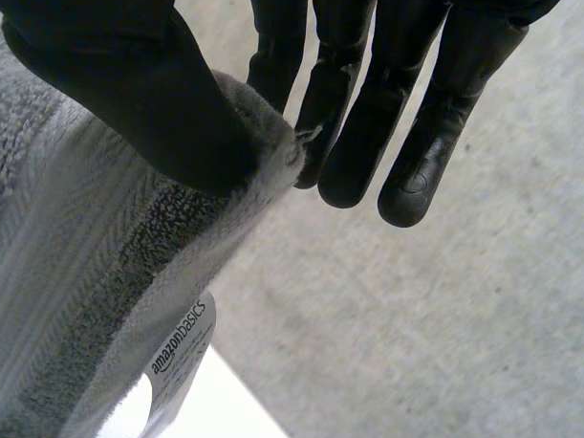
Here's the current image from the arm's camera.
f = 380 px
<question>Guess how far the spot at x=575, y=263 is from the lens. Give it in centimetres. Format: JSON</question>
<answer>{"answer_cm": 61.6}</answer>
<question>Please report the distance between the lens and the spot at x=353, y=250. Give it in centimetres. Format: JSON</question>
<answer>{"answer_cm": 68.3}</answer>
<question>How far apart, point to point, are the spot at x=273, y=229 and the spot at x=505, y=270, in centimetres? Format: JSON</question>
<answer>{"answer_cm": 40.6}</answer>
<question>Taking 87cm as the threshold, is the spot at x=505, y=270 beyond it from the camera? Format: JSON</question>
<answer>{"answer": false}</answer>
